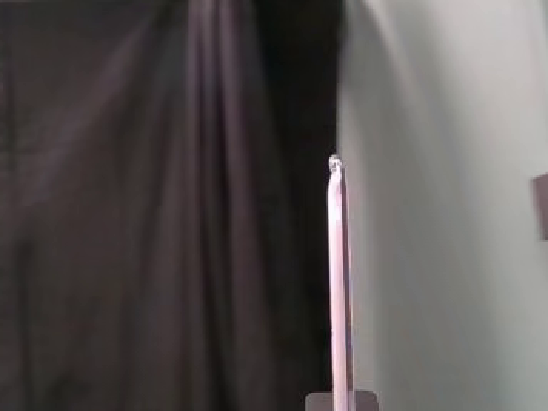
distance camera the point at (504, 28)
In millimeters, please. 897 millimetres
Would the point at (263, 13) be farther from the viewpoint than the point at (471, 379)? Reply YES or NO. YES
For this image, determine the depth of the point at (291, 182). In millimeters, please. 1250 millimetres
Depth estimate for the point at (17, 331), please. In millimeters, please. 1151 millimetres
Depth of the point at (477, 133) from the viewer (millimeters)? 964 millimetres
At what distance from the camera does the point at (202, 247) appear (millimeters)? 1075 millimetres
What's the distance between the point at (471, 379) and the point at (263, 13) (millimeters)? 824 millimetres
